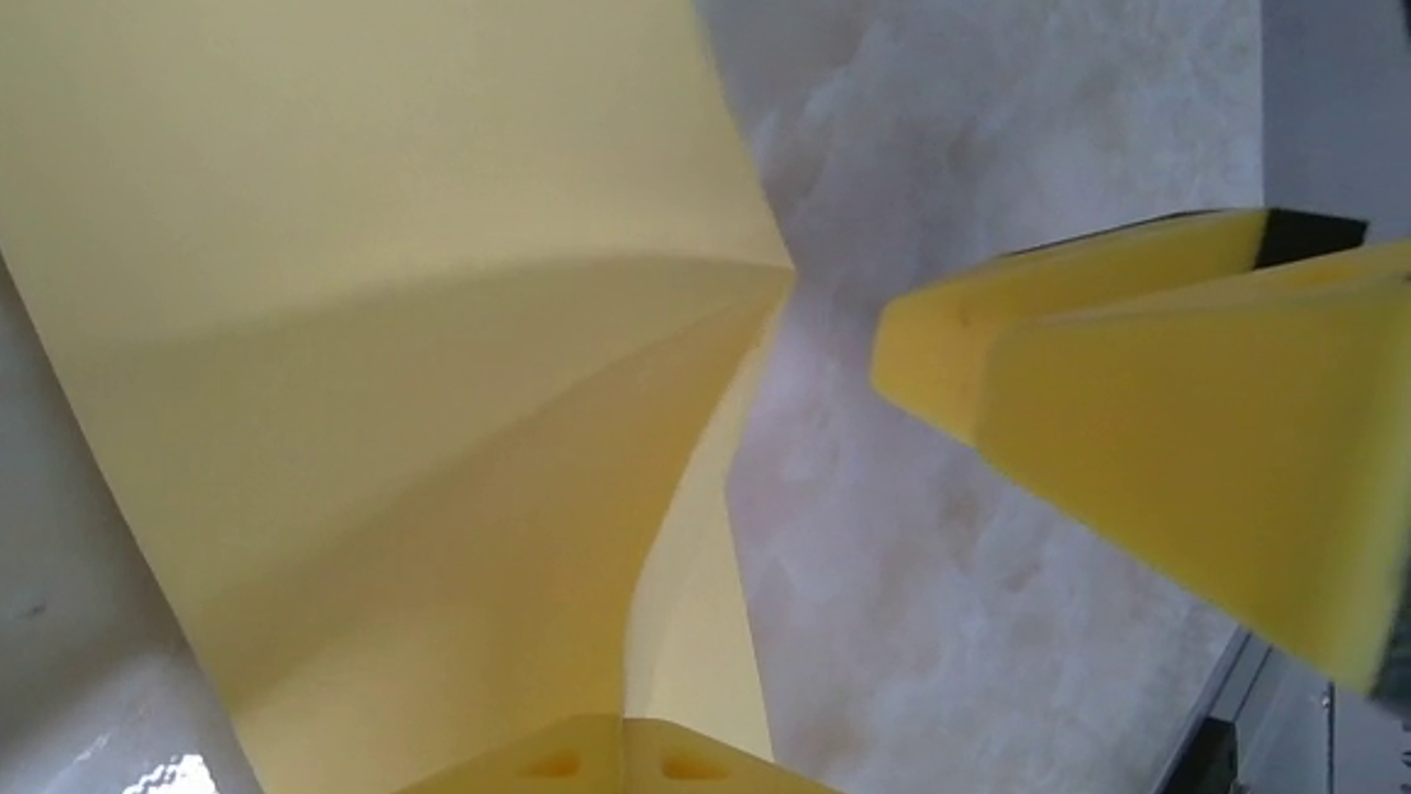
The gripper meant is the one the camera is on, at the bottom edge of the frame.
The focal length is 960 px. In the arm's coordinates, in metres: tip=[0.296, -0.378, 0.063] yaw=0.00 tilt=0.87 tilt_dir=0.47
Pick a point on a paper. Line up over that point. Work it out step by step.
Paper: at (340, 125)
Where the gripper would land: (378, 657)
Error right in the image ≈ -0.004 m
Error up in the image ≈ 0.066 m
Image right, in the arm's axes = (cos(yaw), sin(yaw)) = (cos(0.00), sin(0.00)) = (1.000, 0.000)
Image up, in the arm's axes = (-sin(yaw), cos(yaw)) = (0.000, 1.000)
Move = error right × image right + error up × image up = -0.004 × (1.000, 0.000) + 0.066 × (0.000, 1.000) = (-0.004, 0.066) m
Goal = tip + move = (0.296, -0.378) + (-0.004, 0.066) = (0.292, -0.312) m
Distance to move = √((-0.004)² + 0.066²) = 0.066 m
Lined up to begin with (within 0.02 m)? 0.066 ≥ 0.02, so no
